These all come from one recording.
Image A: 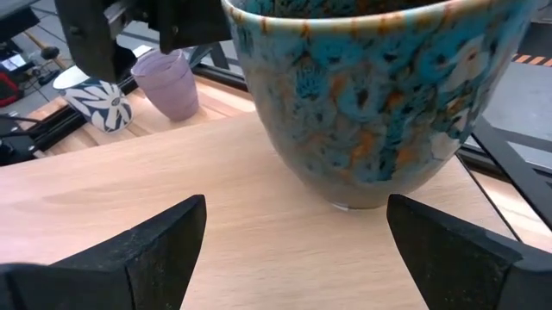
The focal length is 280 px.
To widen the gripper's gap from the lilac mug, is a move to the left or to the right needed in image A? right
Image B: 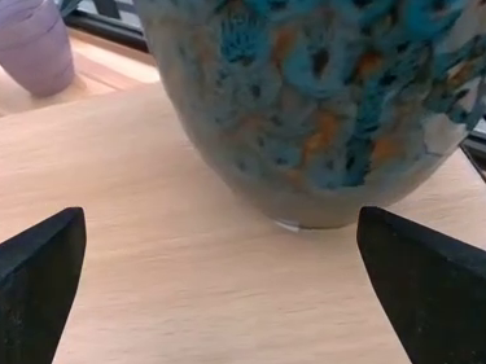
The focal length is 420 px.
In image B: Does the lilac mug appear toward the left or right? left
